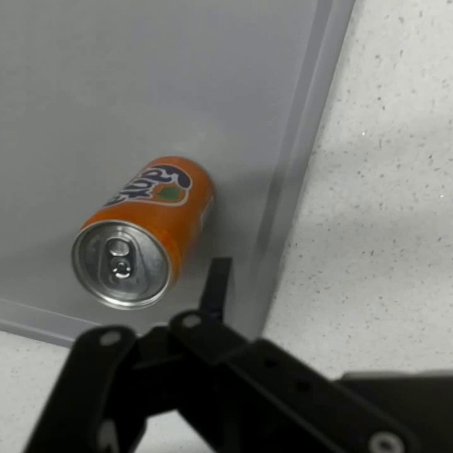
Which one's further back, the can or the gray tray?
=> Probably the gray tray.
30 mm of clearance, enough for the can? (Y/N)
=> N
